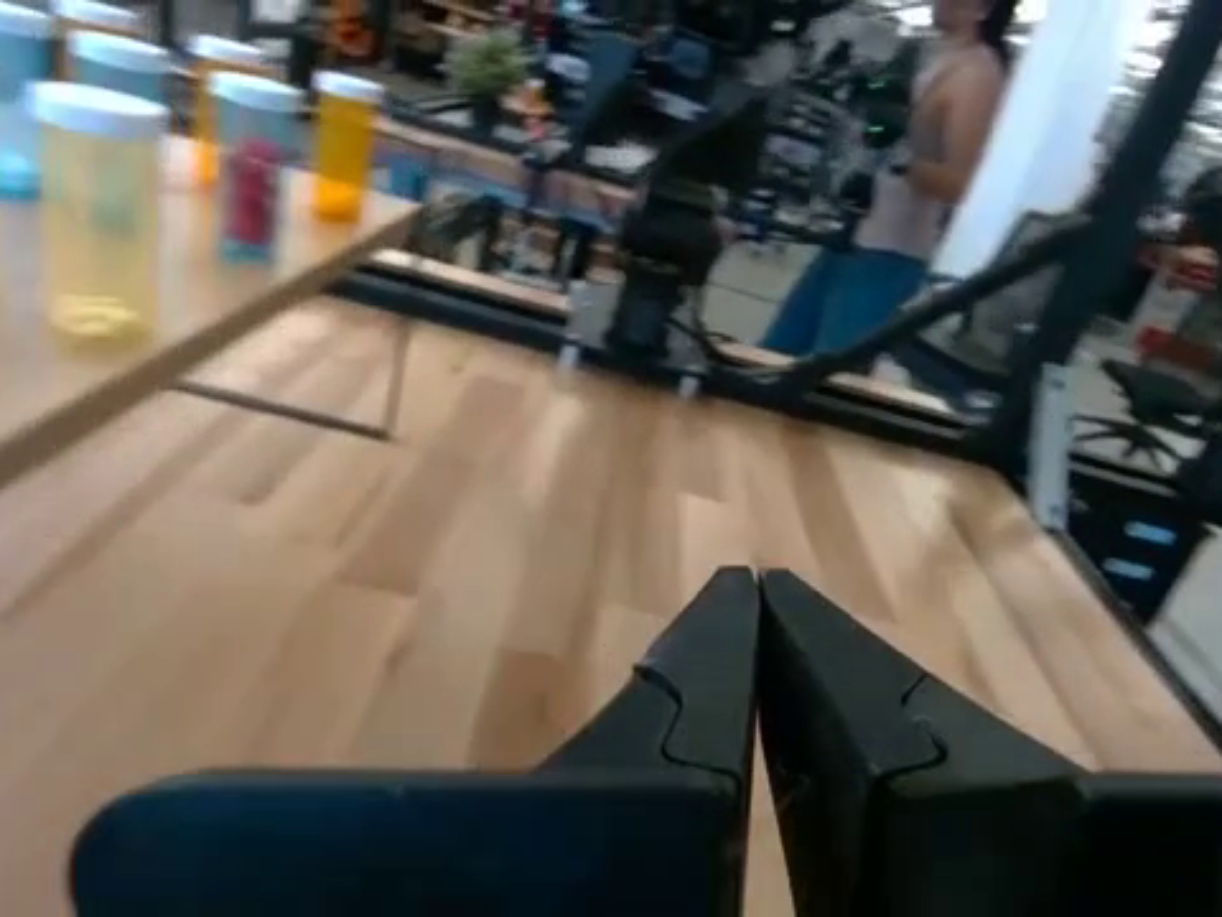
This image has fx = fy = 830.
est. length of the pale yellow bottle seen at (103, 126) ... 0.065 m
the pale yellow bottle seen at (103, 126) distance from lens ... 0.201 m
